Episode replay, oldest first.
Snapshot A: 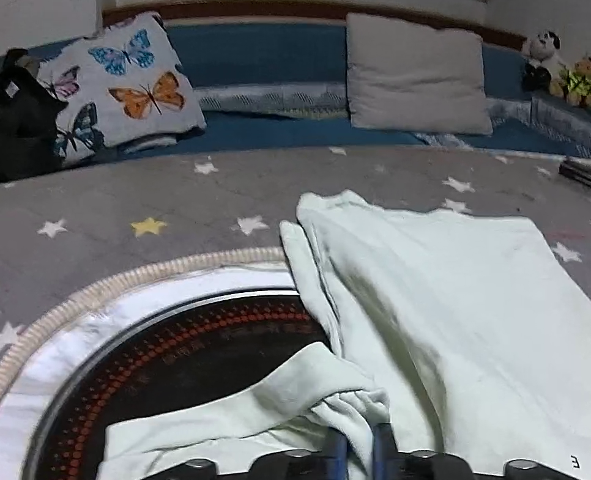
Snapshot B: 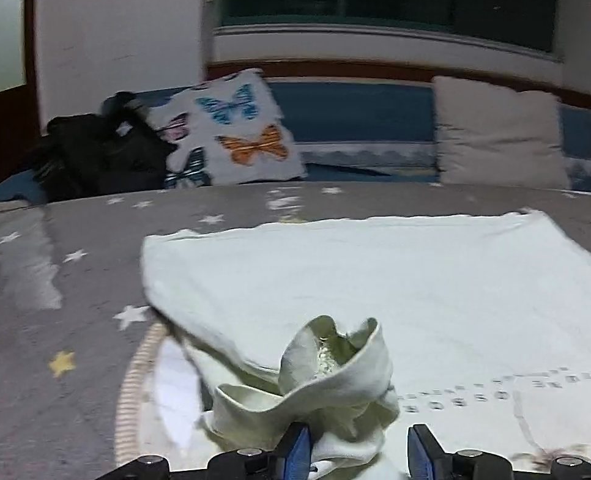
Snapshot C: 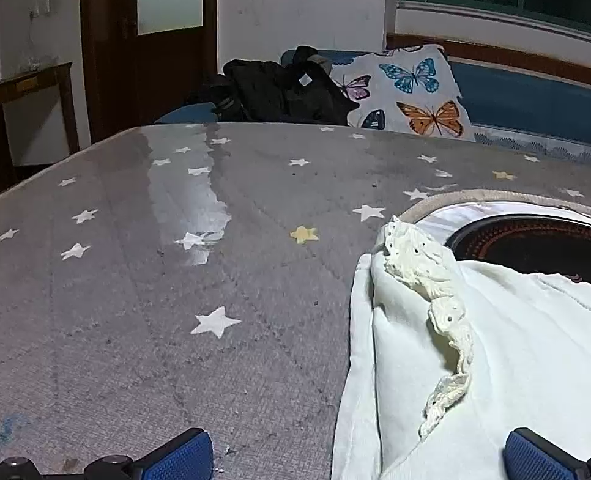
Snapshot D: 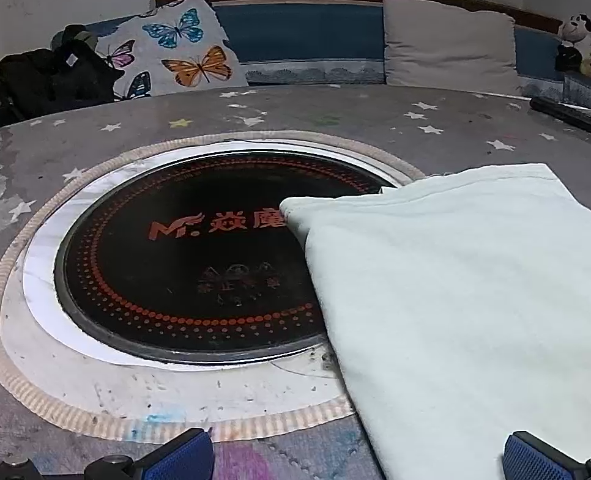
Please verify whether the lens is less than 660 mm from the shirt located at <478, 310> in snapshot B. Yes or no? yes
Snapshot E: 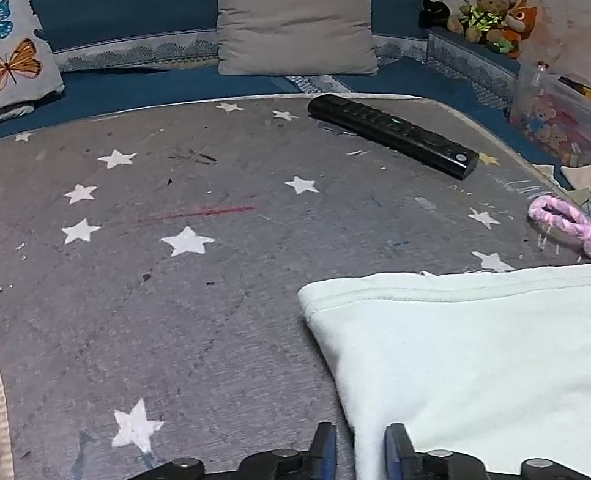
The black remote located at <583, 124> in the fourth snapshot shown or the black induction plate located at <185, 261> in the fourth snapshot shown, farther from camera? black remote
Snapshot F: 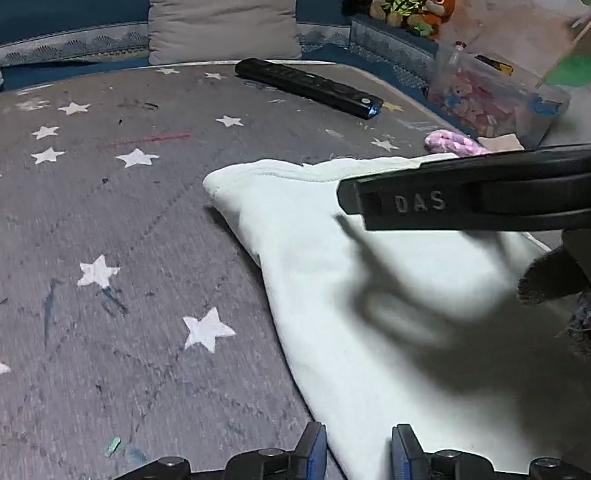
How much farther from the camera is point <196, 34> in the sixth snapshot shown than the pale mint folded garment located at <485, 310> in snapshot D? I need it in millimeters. 1332
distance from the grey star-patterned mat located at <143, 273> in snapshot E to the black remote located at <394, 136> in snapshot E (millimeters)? 249
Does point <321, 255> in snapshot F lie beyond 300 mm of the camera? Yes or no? no
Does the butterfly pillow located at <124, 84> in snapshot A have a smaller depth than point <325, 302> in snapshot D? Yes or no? no
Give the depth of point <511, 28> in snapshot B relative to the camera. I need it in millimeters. 2432
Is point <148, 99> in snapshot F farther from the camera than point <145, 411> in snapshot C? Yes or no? yes
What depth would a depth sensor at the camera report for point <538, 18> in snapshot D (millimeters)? 2014
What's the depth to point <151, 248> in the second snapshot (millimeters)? 370
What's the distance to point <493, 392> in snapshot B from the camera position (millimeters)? 211
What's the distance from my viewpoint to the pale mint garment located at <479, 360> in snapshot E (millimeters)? 182
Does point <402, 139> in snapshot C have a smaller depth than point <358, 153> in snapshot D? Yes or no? no
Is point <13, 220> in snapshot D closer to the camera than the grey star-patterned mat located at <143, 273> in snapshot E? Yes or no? no
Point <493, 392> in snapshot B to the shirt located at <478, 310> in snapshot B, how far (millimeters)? 81
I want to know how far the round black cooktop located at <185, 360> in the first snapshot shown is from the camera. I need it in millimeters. 216
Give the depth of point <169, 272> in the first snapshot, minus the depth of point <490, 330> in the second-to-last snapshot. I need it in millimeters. 81
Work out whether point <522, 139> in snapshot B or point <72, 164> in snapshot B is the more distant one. point <522, 139> in snapshot B
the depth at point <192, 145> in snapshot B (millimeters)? 1513
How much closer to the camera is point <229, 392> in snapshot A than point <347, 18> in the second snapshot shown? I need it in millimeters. 2225
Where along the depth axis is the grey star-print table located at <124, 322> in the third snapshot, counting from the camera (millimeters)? 221
